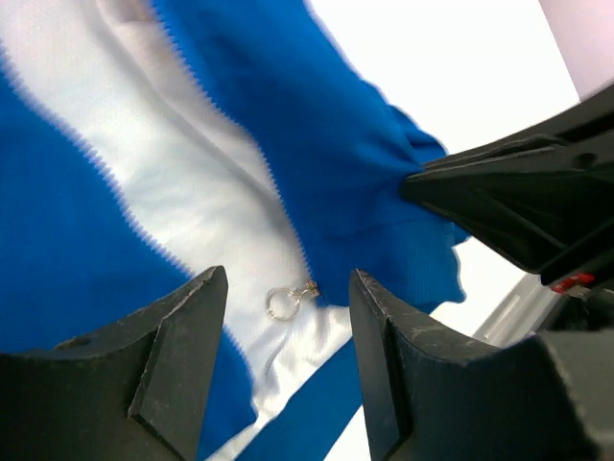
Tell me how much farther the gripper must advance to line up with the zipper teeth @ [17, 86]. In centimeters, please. 10.1
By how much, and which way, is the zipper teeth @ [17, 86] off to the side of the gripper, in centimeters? 14.4 to the left
